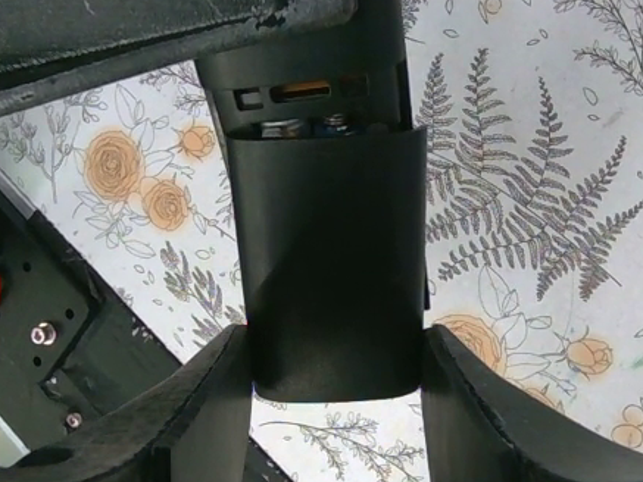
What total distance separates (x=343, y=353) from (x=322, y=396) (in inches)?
0.47

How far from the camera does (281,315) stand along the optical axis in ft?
0.43

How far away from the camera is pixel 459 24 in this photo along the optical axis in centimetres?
28.7

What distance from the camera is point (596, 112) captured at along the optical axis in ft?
0.88

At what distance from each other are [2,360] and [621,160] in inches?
14.47

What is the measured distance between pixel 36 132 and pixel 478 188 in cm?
25.8

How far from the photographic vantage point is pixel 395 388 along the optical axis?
13.8 centimetres

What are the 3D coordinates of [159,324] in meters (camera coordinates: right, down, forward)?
(-0.090, 0.047, 0.356)

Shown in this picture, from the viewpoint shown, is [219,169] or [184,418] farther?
[219,169]

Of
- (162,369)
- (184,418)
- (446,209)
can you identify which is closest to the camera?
(184,418)

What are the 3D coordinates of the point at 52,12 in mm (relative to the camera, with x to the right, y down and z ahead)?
(-43, -36, 103)

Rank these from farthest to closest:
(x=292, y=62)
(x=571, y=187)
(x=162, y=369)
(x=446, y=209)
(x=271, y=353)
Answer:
1. (x=162, y=369)
2. (x=446, y=209)
3. (x=571, y=187)
4. (x=271, y=353)
5. (x=292, y=62)

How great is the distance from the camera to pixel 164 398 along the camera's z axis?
0.10 meters

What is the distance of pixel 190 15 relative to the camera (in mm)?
103

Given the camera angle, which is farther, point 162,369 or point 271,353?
point 162,369

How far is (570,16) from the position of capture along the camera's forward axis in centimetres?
27.0

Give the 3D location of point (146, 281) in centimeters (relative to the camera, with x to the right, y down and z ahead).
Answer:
(-9.7, 2.3, 35.8)

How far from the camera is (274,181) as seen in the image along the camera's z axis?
120mm

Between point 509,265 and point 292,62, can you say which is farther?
point 509,265

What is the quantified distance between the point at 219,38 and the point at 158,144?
0.26 m

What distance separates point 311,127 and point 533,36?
19.5cm

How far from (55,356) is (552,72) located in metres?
0.31

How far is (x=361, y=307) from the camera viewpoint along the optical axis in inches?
5.10
